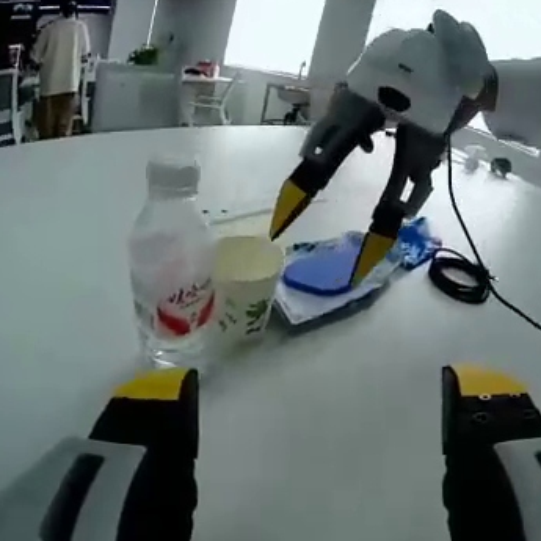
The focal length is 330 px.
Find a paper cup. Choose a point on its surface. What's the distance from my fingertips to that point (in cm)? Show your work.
Where the fingertips would meet: at (313, 353), depth ~ 12.4 cm
Paper cup: at (250, 261), depth ~ 27.4 cm
Ahead = object depth - fingertip depth = 27.4 - 12.4 = 15.0 cm
Right of the fingertips ~ -5.7 cm
Down from the fingertips ~ -2.1 cm
Distance = sqrt(ahead**2 + right**2 + down**2) = sqrt(15.0**2 + (-5.7)**2 + (-2.1)**2) = 16.2 cm
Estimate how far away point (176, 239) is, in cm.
17.6
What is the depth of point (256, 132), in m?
1.082
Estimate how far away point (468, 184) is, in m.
1.099
